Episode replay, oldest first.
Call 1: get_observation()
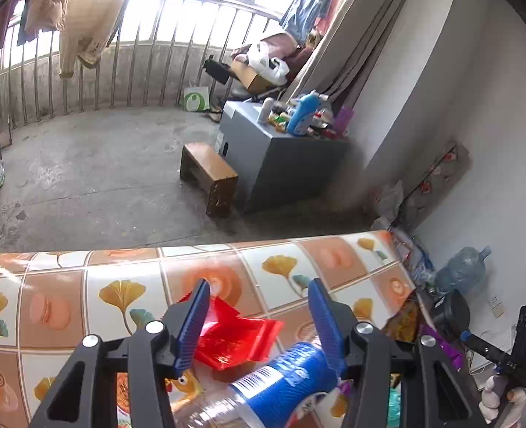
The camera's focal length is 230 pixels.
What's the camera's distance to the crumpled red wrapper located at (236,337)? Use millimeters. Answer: 175 millimeters
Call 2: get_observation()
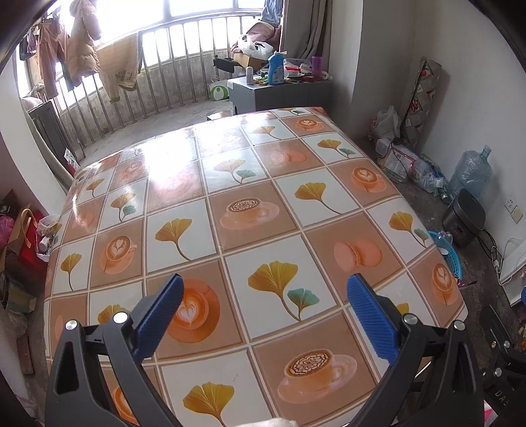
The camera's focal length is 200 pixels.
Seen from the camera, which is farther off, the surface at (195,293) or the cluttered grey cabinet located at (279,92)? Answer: The cluttered grey cabinet located at (279,92)
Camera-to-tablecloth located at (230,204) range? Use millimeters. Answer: 261 millimeters
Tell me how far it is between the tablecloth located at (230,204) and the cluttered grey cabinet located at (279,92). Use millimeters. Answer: 908 millimeters
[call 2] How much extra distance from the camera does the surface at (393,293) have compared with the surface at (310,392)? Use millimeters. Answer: 50 millimeters
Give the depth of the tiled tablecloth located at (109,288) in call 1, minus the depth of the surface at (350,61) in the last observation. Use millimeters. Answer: -660 millimeters
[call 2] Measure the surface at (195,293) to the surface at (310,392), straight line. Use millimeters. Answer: 146 millimeters
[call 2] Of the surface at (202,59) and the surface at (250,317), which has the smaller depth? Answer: The surface at (250,317)
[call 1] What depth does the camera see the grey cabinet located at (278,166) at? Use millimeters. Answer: 882 millimeters
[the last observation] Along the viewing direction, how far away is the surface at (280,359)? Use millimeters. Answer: 146 millimeters
